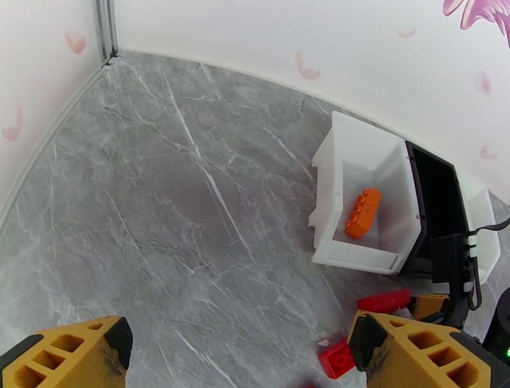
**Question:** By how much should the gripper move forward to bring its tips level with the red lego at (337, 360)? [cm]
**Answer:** 7

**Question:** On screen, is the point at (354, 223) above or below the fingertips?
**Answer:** above

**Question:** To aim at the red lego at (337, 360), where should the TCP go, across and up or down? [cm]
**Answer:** 10 right / 17 down

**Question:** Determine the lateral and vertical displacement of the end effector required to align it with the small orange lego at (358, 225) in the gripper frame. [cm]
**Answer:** 13 right / 8 down

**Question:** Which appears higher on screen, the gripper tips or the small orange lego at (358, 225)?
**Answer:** the small orange lego at (358, 225)

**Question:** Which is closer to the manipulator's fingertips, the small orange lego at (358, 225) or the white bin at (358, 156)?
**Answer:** small orange lego

